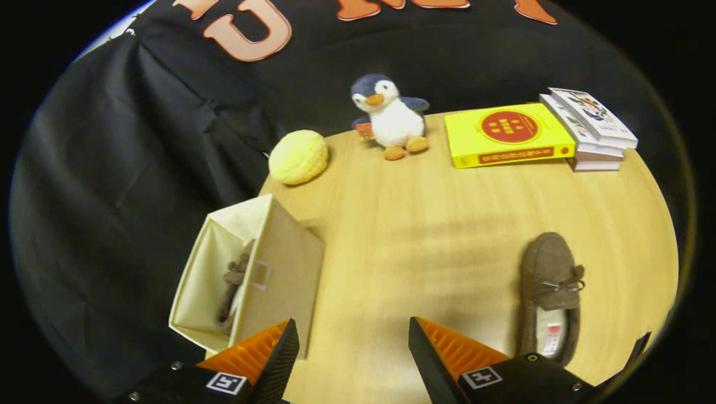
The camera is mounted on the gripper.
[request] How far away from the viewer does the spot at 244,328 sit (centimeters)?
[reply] 21.4 cm
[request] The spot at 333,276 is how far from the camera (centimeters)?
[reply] 41.3 cm
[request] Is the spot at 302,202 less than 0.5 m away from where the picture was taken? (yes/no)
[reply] no
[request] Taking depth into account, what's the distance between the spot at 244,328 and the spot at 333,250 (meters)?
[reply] 0.259 m
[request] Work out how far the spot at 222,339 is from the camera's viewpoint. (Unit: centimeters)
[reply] 27.4 cm
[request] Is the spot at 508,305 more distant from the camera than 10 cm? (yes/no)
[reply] yes
